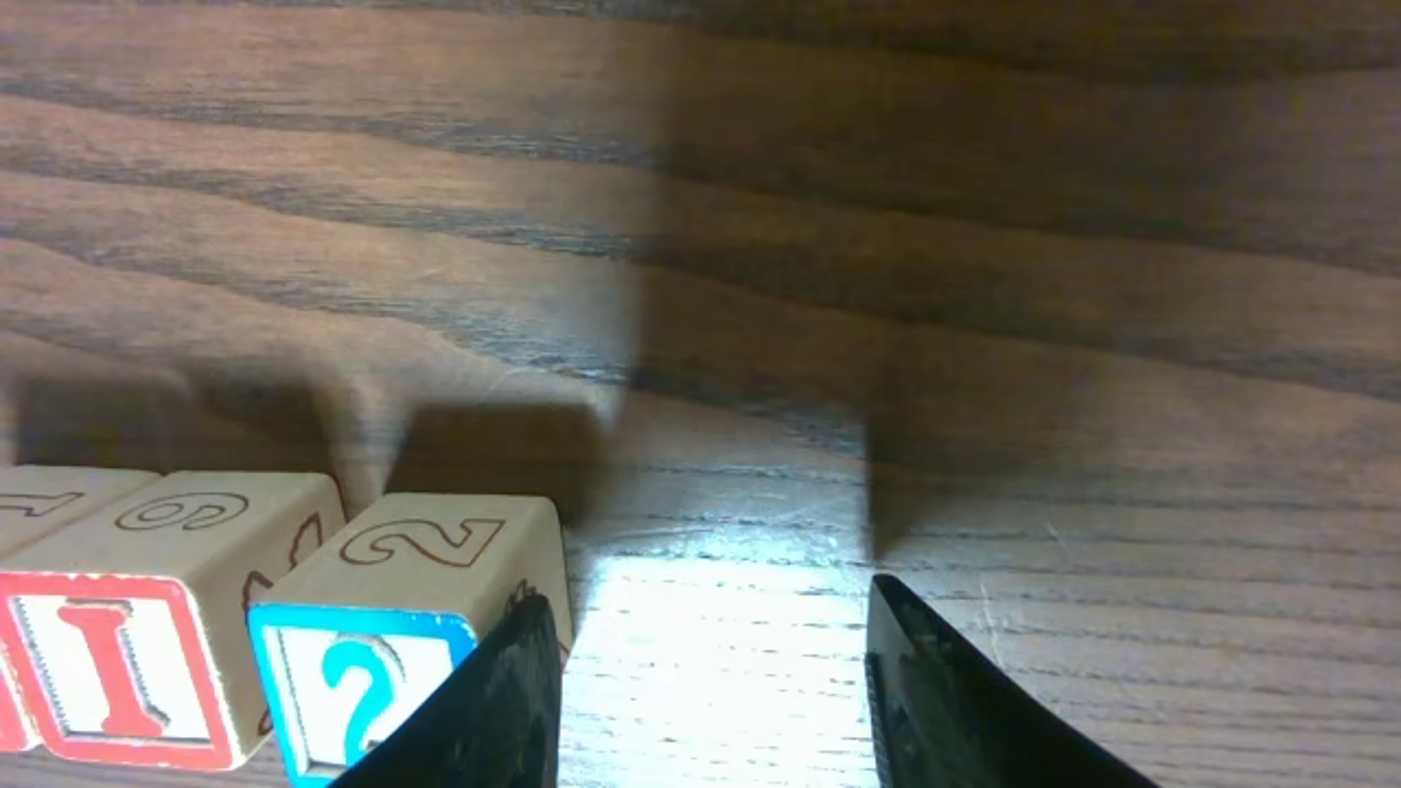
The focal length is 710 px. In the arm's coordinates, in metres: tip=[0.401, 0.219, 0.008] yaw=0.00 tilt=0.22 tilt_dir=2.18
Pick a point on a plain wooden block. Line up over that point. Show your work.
Plain wooden block: at (51, 495)
Going straight down, the gripper lands at: (705, 591)
Gap right in the image ≈ -0.100 m
Gap up in the image ≈ 0.015 m
Image right, in the arm's axes = (cos(yaw), sin(yaw)) = (cos(0.00), sin(0.00)) = (1.000, 0.000)
Image up, in the arm's axes = (-sin(yaw), cos(yaw)) = (0.000, 1.000)
Move = gap right × image right + gap up × image up = -0.100 × (1.000, 0.000) + 0.015 × (0.000, 1.000) = (-0.100, 0.015) m
New position = tip + move = (0.401, 0.219) + (-0.100, 0.015) = (0.301, 0.234) m
Length of the move = √((-0.100)² + 0.015²) = 0.101 m
Lined up before moving (within 0.02 m)? 0.101 ≥ 0.02, so no
